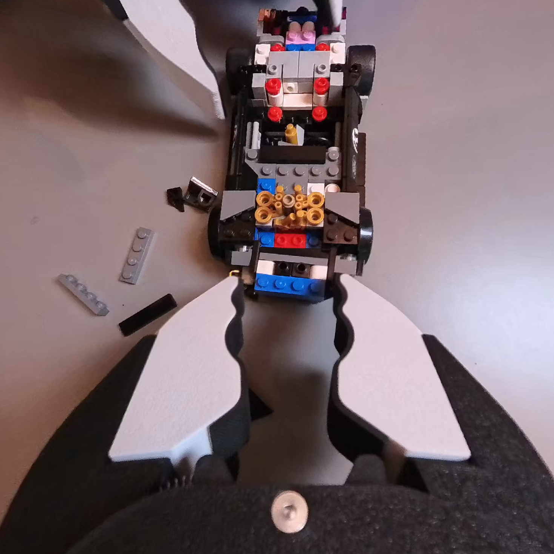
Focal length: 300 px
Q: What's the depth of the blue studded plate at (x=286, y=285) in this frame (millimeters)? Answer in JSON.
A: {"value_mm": 134}
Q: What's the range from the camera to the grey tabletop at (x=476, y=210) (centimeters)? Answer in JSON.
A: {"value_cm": 16.4}
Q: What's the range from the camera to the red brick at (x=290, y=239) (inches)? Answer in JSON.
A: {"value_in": 5.7}
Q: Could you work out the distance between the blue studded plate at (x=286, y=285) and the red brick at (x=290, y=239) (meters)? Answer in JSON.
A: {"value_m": 0.024}
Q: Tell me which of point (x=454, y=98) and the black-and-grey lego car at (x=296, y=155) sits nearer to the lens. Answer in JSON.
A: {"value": "black-and-grey lego car at (x=296, y=155)"}
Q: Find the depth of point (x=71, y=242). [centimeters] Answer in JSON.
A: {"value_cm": 18.6}
